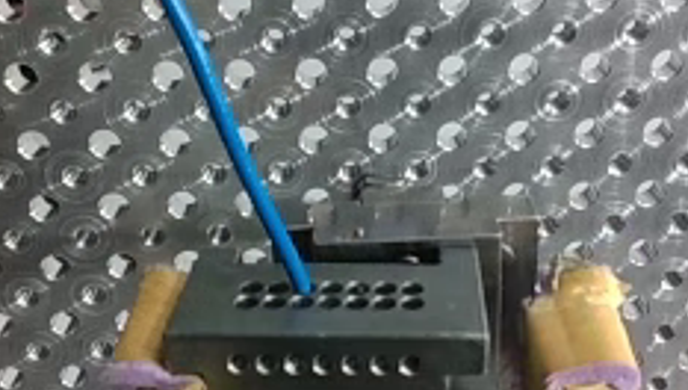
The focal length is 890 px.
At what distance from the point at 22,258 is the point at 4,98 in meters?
0.051

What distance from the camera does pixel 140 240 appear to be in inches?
10.63

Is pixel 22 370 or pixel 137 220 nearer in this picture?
pixel 137 220

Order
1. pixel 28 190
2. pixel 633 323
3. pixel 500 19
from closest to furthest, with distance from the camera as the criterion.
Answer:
pixel 500 19
pixel 28 190
pixel 633 323

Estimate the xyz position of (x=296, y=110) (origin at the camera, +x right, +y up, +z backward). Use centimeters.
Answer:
(-1.3, 2.4, -25.2)

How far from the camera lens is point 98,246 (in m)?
0.271

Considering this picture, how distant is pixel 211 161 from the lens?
0.846ft

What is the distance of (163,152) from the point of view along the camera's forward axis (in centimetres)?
25.7

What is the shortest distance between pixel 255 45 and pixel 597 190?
11.0 centimetres

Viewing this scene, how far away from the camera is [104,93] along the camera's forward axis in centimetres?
25.0

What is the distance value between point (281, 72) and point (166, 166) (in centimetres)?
4.4

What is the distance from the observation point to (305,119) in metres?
0.253

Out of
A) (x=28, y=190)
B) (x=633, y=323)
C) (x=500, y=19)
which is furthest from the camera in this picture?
(x=633, y=323)

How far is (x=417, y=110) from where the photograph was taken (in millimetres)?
253

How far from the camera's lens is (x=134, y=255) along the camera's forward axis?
27.2cm

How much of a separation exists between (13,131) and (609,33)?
0.170 meters

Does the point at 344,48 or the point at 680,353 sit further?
the point at 680,353

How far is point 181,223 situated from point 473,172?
88 mm

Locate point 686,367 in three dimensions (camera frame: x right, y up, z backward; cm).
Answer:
(11.3, -5.7, -29.2)

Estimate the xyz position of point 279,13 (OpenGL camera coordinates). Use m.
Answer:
(-0.018, 0.049, -0.240)

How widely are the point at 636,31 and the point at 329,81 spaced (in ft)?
0.282

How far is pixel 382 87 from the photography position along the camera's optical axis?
24.9cm
